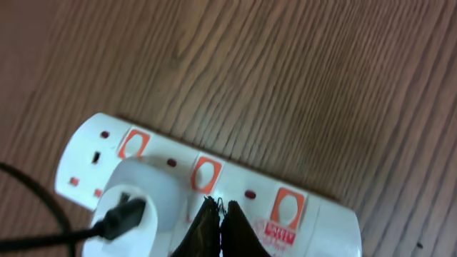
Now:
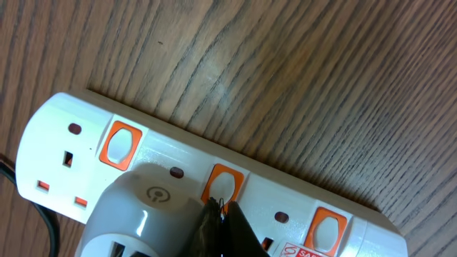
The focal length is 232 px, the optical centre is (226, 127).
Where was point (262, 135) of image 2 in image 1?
[232, 144]
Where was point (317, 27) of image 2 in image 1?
[256, 66]
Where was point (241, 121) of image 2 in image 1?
[216, 135]
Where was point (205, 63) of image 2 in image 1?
[188, 99]
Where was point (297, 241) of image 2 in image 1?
[264, 215]
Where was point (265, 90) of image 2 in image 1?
[229, 110]
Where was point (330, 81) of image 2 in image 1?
[273, 97]
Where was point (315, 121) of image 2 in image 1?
[269, 127]
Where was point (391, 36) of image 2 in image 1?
[305, 63]
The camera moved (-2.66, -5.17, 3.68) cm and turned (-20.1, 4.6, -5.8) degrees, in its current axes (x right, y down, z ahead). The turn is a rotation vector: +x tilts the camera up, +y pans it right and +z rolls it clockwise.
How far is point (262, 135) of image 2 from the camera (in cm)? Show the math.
Match in image 1: (232, 144)
Lens distortion: small
Corrected for the turn = (232, 144) rotated by (20.1, -4.6, 5.8) degrees = (216, 61)
Parallax in y = 61 - 135 = -74 px
Pixels from centre = 61 - 127 = -66 px
Depth = (focal length × move down - pixels from centre × move ahead) / parallax = (232 × (-5.17) - (-66) × 3.68) / (-74) = (-1199.44 - (-242.88)) / (-74) = -956.56 / (-74) = 12.9 cm
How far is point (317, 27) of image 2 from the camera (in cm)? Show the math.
Match in image 1: (256, 66)
Lens distortion: small
Corrected for the turn = (256, 66) rotated by (20.1, -4.6, 5.8) degrees = (252, -30)
Parallax in x = 252 - 317 = -65 px
Pixels from centre = 252 - 226 = 26 px
Depth = (focal length × move right - pixels from centre × move ahead) / parallax = (232 × (-2.66) - 26 × 3.68) / (-65) = (-617.12 - 95.68) / (-65) = -712.8 / (-65) = 11.0 cm
